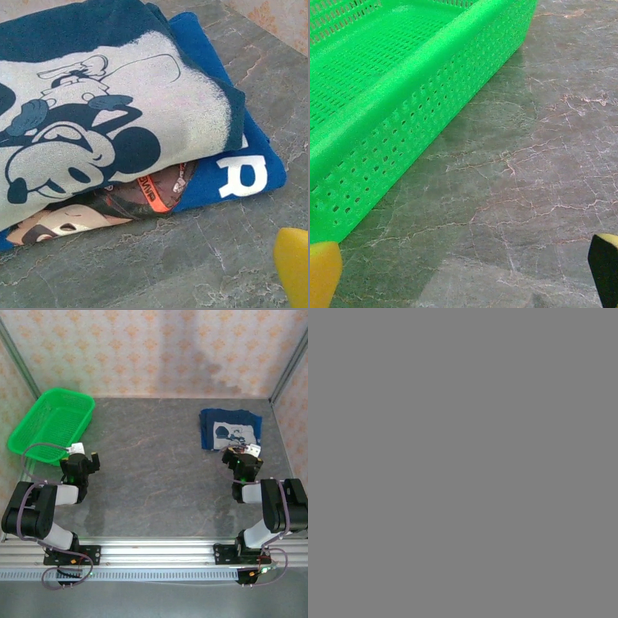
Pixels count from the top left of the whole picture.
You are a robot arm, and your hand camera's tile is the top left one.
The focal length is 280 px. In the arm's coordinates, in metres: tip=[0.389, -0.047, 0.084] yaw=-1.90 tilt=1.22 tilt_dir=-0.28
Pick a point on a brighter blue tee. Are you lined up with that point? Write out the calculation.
Brighter blue tee: pixel (263, 165)
Where the gripper would land if lowered straight down: (152, 295)
Offset right in the image: about 0.069 m
Offset up in the image: about 0.061 m
Image right, in the arm's axes = (cos(yaw), sin(yaw)) = (cos(-1.90), sin(-1.90)) = (-0.323, -0.946)
Image up, in the arm's axes = (-sin(yaw), cos(yaw)) = (0.946, -0.323)
Move = offset right * image right + offset up * image up = 0.069 * (-0.323, -0.946) + 0.061 * (0.946, -0.323) = (0.035, -0.085) m
Goal = tip + move = (0.389, -0.047) + (0.035, -0.085) = (0.424, -0.132) m
Length of the move = sqrt(0.035^2 + (-0.085)^2) = 0.092 m
Lined up (within 0.02 m)? 0.092 >= 0.02, so no
